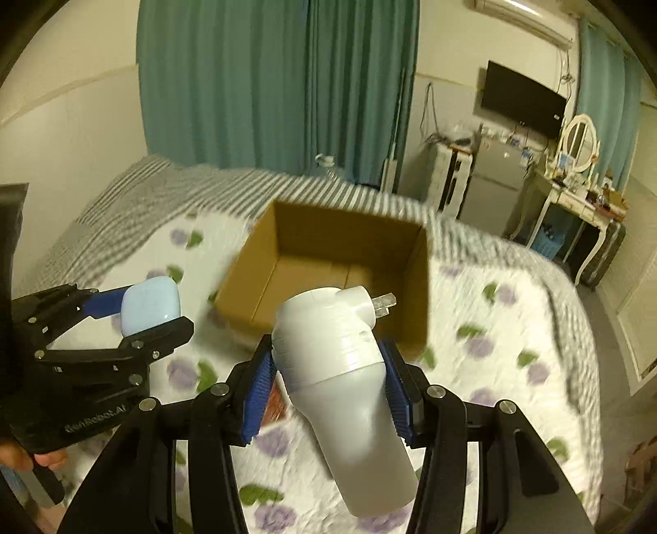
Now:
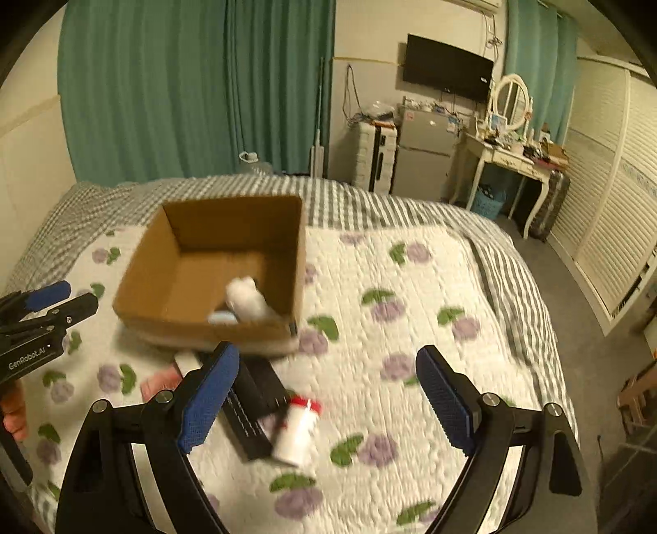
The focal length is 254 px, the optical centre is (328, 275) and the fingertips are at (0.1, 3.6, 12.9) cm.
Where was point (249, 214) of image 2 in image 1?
[365, 231]
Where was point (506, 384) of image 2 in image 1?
[561, 428]
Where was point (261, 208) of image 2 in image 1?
[384, 229]
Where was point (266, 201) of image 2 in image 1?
[388, 223]
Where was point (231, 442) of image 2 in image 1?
[319, 457]
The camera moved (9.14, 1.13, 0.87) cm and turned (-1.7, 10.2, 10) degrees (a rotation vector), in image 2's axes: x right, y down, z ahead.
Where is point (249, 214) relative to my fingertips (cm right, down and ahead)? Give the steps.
Match in image 1: (365, 231)
Lens distortion: too large to triangulate
Estimated depth ≈ 34.0 cm
Right of the camera ≈ -11.2 cm
Down from the camera ≈ -8.7 cm
From the fingertips = (right, down, depth) − fingertips = (-11.2, -8.7, 34.0) − (0.1, 3.6, 12.9) = (-11.3, -12.3, 21.1) cm
Would closing now pinch that exact spot? no
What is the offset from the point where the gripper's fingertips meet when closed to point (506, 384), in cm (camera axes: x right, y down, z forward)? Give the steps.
Match in image 1: (561, 428)
Lens distortion: too large to triangulate
Estimated depth ≈ 23.3 cm
Right of the camera ≈ 21.8 cm
Down from the camera ≈ 13.3 cm
From the fingertips = (right, down, depth) − fingertips = (21.8, 13.3, 23.3) − (0.1, 3.6, 12.9) = (21.7, 9.7, 10.4) cm
Would closing now pinch that exact spot? no
